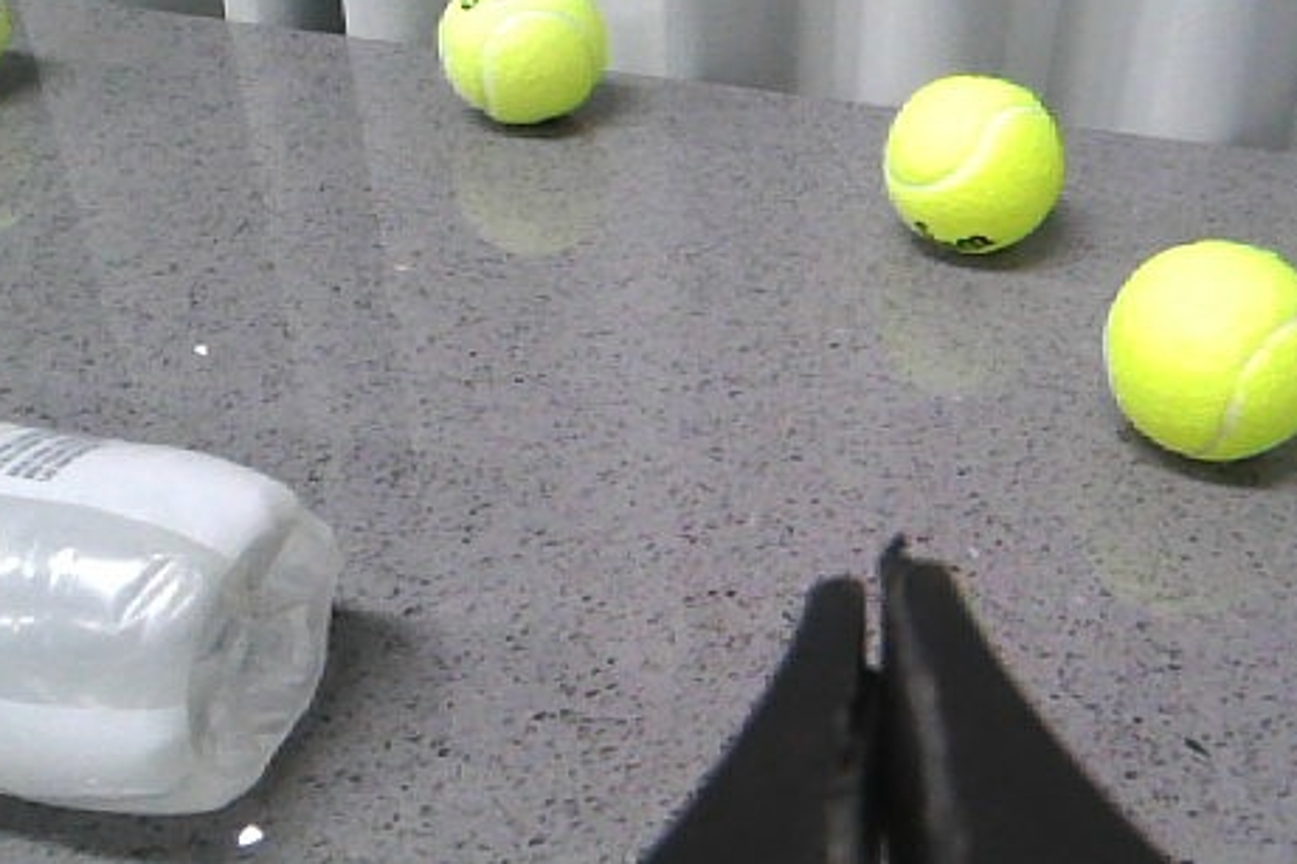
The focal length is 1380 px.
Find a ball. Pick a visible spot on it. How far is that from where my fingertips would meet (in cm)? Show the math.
Where the fingertips would meet: at (893, 674), depth ≈ 11.7 cm
Ball: at (1219, 341), depth ≈ 39.5 cm
Forward = object depth - fingertip depth = 39.5 - 11.7 = 27.8 cm
Right of the fingertips ≈ 10.0 cm
Down from the fingertips ≈ -1.8 cm
Distance = √(forward² + right² + down²) = √(27.8² + 10.0² + (-1.8)²) = 29.6 cm
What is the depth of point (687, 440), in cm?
42.0
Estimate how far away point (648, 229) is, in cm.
53.3
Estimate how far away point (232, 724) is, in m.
0.286
